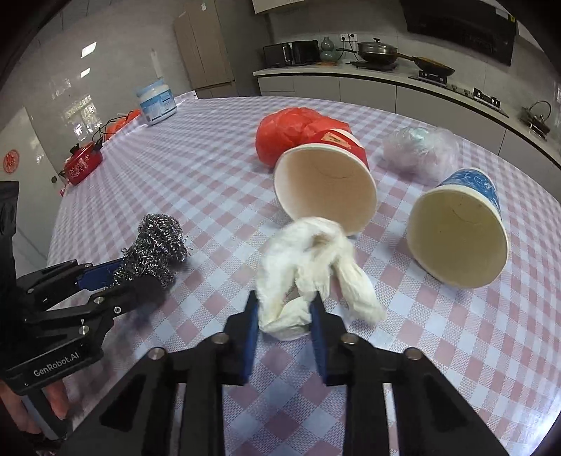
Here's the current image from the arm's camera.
1. So how far away from us is point (428, 321) in this picture?
106 mm
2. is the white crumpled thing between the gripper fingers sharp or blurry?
it looks a bit soft and blurry.
3. Find the depth of point (198, 322).
134 mm
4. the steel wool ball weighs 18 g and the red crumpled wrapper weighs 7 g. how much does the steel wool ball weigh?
18 g
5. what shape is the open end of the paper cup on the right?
it's round, like a circle.
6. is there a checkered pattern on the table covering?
yes, it's checkered
